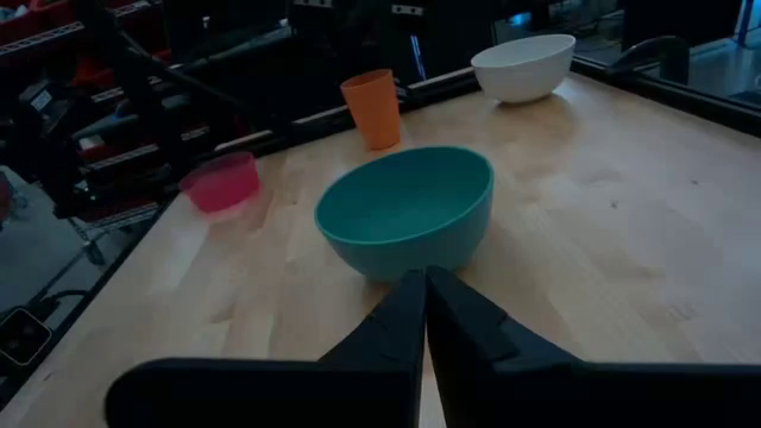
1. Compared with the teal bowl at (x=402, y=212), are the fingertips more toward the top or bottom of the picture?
bottom
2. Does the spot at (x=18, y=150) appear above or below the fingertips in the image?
above
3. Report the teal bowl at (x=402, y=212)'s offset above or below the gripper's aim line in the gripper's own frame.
down: 6.8 cm
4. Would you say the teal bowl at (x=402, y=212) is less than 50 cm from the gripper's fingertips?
yes
